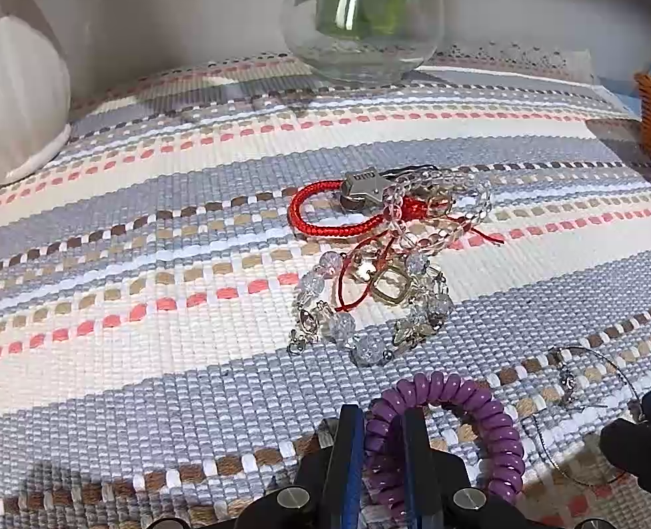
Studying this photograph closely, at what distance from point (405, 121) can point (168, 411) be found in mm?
229

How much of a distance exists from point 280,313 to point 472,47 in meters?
0.391

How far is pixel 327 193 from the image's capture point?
0.682ft

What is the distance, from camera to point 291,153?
233 millimetres

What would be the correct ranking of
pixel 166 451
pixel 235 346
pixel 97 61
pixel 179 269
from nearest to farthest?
pixel 166 451 < pixel 235 346 < pixel 179 269 < pixel 97 61

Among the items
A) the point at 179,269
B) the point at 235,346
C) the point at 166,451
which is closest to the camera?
the point at 166,451

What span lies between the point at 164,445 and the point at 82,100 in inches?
13.08

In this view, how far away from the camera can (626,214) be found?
0.216m

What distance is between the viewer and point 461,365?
0.142 meters

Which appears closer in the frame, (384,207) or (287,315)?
(287,315)

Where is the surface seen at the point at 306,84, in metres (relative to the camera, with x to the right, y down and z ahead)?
(-0.019, -0.143, 0.305)

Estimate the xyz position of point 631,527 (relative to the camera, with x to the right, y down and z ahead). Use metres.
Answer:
(0.106, 0.092, 0.092)

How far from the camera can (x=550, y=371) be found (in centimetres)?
14.0

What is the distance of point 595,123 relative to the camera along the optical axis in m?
0.312

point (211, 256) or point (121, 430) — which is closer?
point (121, 430)

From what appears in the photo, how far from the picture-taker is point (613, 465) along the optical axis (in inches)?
4.24

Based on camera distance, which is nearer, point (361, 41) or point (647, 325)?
point (647, 325)

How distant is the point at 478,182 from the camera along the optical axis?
22.1 cm

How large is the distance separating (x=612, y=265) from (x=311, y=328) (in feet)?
0.535

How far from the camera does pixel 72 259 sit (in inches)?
6.93

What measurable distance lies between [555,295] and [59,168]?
304mm

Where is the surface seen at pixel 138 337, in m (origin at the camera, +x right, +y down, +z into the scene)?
(-0.074, 0.026, 0.148)

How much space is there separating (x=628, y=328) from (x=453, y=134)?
168 millimetres
